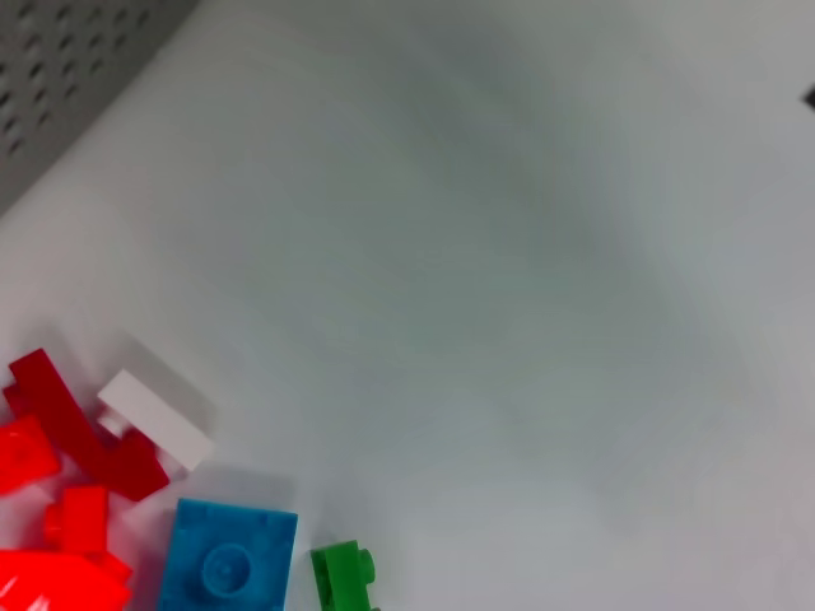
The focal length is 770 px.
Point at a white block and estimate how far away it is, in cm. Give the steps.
Location: (157, 421)
Edges: (109, 382), (203, 458)
Size in pixels = sqrt((203 - 109)**2 + (458 - 382)**2) = 121 px
Physical size ~ 3.1 cm
Distance from the camera = focal length * physical size / size in pixels = 770 * 3.1 / 121 = 19.7 cm
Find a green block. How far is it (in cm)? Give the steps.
Location: (338, 577)
Edges: (315, 575), (375, 575)
Size in pixels = 375 - 315 = 60 px
Physical size ~ 1.7 cm
Distance from the camera = focal length * physical size / size in pixels = 770 * 1.7 / 60 = 21.8 cm
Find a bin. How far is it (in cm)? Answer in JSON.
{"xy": [64, 77], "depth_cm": 18.8}
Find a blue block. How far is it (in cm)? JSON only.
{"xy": [231, 565], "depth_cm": 20.3}
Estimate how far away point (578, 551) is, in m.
0.24
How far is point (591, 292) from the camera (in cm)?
27.7
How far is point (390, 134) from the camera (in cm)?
26.9
